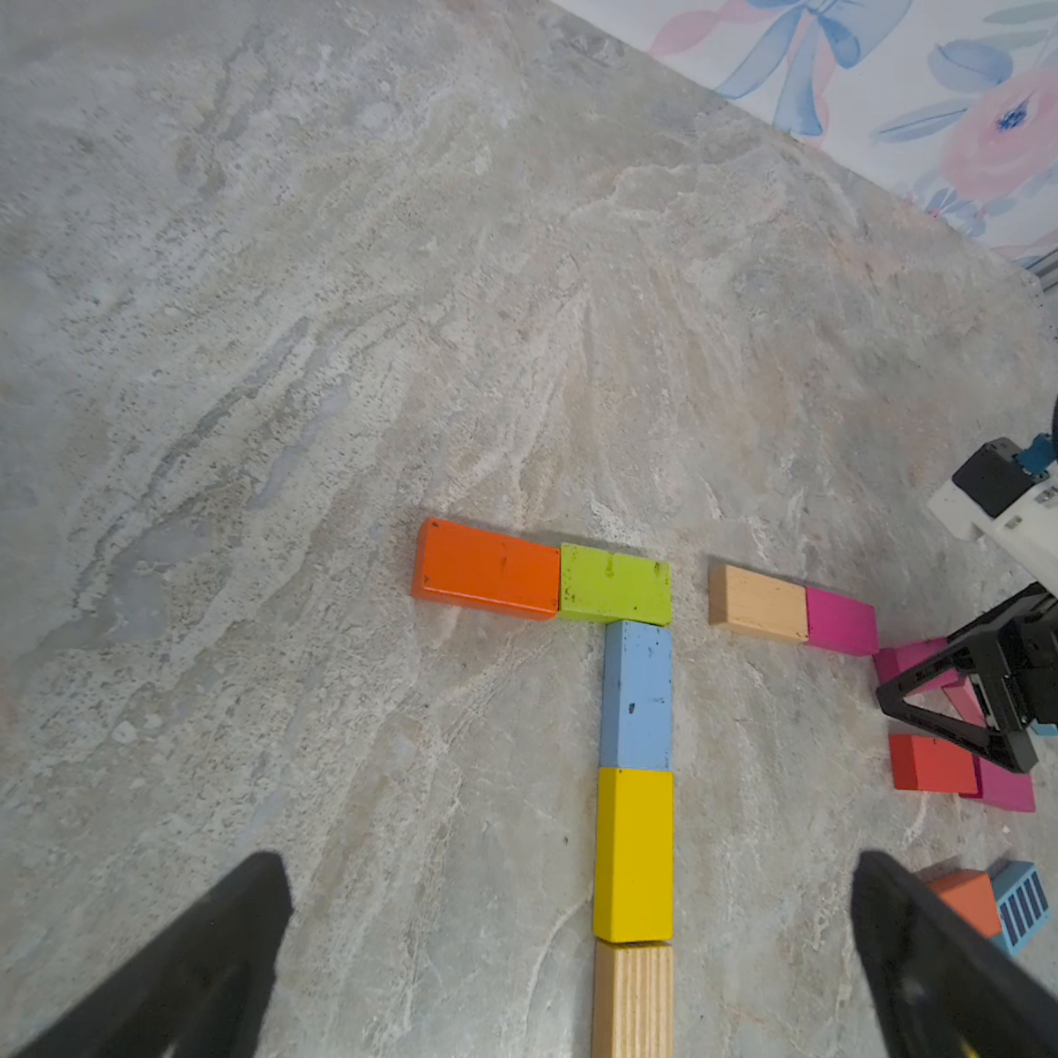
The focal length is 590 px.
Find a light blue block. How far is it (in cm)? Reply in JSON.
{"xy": [640, 644], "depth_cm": 27.0}
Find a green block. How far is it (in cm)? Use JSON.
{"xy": [611, 585], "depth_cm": 27.0}
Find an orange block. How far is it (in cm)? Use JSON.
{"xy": [488, 570], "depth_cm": 24.4}
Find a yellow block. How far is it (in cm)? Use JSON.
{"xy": [634, 795], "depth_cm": 24.8}
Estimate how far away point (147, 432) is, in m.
0.212
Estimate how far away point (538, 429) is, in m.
0.292
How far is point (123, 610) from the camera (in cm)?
19.5
